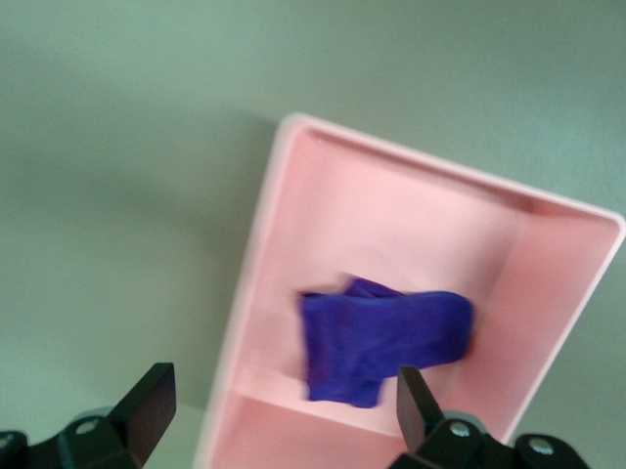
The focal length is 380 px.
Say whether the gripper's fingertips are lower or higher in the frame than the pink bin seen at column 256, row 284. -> lower
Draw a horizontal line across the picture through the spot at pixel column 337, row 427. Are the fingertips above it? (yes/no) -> yes
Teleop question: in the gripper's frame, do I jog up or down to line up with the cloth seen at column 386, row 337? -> down
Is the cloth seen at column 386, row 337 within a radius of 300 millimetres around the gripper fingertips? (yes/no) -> yes
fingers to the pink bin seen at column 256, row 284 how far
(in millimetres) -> approximately 136 millimetres
